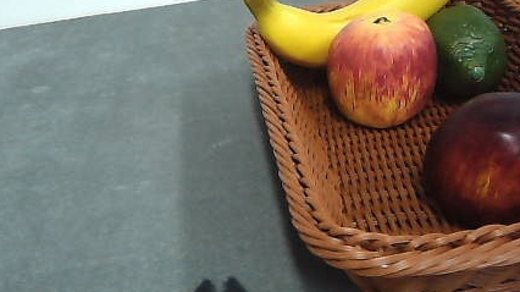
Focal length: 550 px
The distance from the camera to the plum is 256 millimetres.
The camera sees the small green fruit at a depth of 362 millimetres.
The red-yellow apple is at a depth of 341 millimetres.
